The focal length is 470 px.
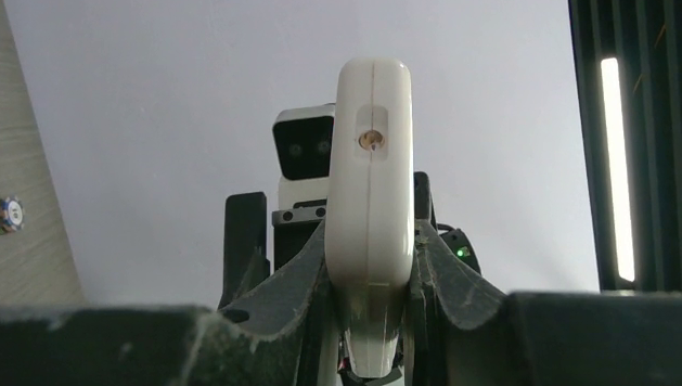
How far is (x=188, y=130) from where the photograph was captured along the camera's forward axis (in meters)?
0.76

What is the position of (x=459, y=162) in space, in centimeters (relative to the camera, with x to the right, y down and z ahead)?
(22.2, -5.8, 85.6)

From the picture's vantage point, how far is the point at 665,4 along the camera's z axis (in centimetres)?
187.6

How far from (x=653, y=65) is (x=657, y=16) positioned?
0.715 feet

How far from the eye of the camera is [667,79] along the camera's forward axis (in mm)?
2002

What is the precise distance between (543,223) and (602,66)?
1.85 m

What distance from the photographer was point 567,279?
94.1 cm

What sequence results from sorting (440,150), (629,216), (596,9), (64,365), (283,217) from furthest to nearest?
1. (629,216)
2. (596,9)
3. (440,150)
4. (283,217)
5. (64,365)

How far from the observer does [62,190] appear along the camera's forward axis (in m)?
0.74

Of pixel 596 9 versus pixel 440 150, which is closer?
pixel 440 150

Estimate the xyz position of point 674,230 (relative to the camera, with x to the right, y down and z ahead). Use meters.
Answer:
(1.637, 0.187, 2.142)

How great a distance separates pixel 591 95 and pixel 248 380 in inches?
112.70

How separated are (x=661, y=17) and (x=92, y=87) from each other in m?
2.30

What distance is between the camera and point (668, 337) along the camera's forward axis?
1.23 inches

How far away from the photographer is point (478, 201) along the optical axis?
875 mm

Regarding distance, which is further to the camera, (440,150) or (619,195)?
(619,195)

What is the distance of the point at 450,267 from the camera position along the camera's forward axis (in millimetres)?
97

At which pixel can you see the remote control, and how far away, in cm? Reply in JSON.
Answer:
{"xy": [370, 201], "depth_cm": 9.0}
